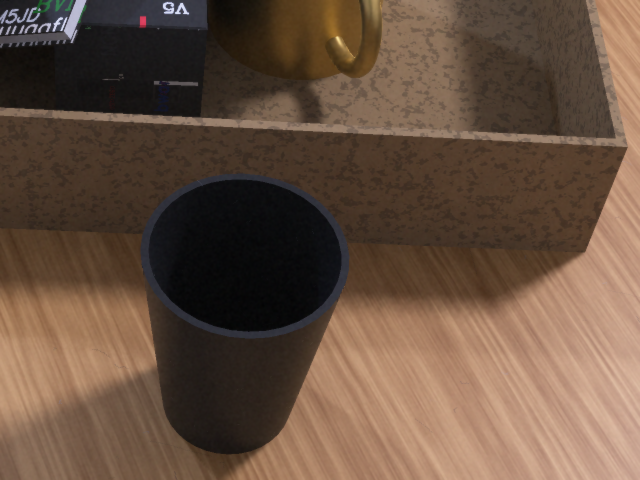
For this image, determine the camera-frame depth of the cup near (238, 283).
I'd say 636 mm.
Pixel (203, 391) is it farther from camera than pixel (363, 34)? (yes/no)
No.
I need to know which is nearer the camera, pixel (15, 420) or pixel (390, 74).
Should be pixel (15, 420).
